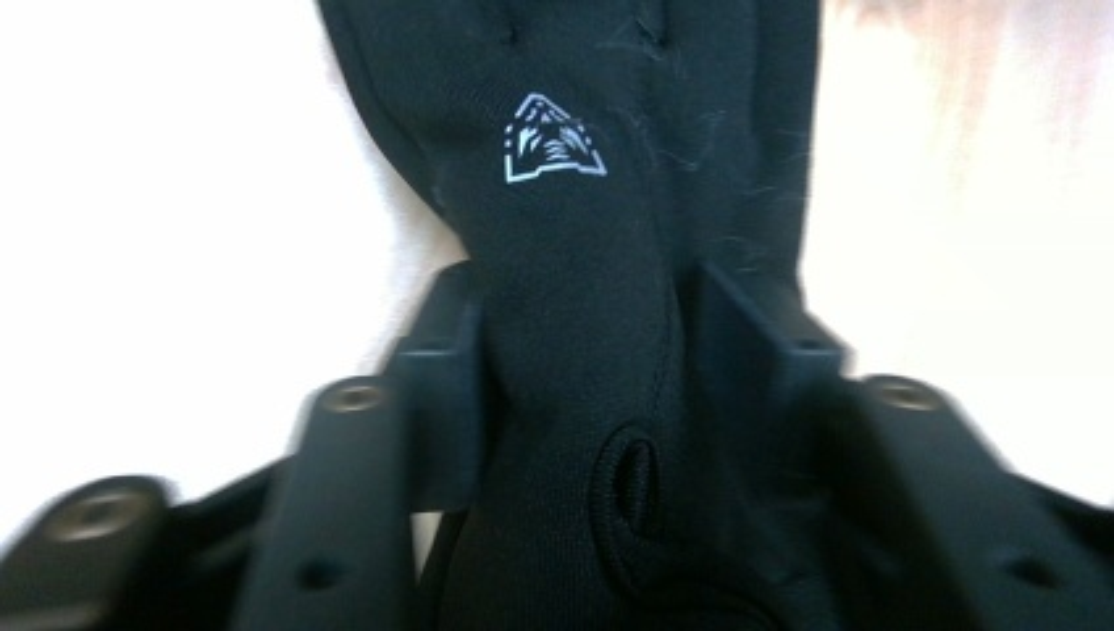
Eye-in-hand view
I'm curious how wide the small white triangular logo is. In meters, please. 0.014
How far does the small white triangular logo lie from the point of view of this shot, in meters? 0.097
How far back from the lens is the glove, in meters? 0.089
